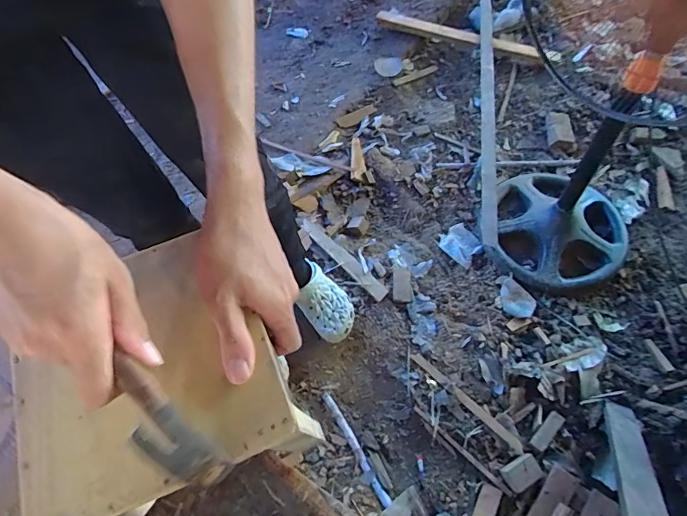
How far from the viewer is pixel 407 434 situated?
977 mm

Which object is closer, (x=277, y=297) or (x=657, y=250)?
(x=277, y=297)

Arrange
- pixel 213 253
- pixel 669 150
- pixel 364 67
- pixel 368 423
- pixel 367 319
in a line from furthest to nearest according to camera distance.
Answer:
pixel 364 67
pixel 669 150
pixel 367 319
pixel 368 423
pixel 213 253

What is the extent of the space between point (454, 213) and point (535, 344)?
17.36 inches

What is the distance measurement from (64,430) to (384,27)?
1.664 meters

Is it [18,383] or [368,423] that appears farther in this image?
[368,423]

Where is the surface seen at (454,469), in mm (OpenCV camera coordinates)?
(242, 458, 926)

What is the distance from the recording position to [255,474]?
322 mm

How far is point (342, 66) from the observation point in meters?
1.543

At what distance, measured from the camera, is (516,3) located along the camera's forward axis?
67.67 inches

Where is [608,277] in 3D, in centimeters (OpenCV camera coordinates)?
(69.6, 5.2, 112.1)

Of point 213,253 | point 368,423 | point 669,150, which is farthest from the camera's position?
point 669,150

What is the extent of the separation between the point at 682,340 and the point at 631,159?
0.569m

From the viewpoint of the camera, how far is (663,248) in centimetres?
114.4

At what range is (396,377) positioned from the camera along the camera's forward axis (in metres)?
1.034

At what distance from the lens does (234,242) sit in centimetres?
32.1

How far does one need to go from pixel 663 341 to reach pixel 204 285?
1141 mm

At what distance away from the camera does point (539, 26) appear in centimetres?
173.6

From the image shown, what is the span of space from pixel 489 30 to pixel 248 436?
1730 millimetres

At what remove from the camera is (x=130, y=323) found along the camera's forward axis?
27.7 centimetres

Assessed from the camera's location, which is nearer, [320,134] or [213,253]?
[213,253]

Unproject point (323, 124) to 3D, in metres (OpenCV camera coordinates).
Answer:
(-0.066, -0.442, 1.415)

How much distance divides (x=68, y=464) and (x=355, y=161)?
3.832 feet
